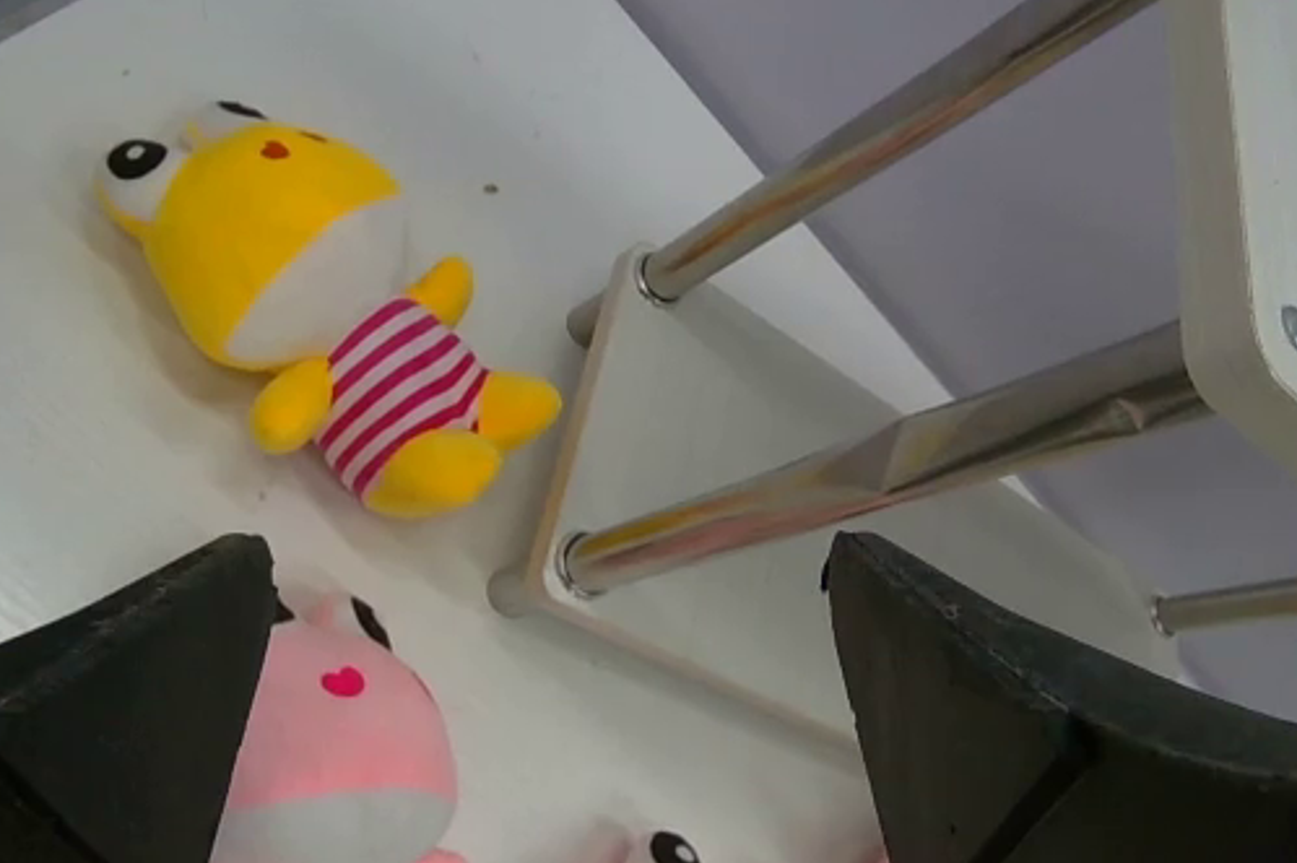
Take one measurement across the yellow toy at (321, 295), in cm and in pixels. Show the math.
Real size ~ 19.8 cm
Opposite edges: (196, 118), (466, 500)
Size in pixels = sqrt((466 - 196)**2 + (500 - 118)**2) = 468 px
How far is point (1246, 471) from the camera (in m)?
0.70
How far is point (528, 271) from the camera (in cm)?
55.3
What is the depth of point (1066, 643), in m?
0.10
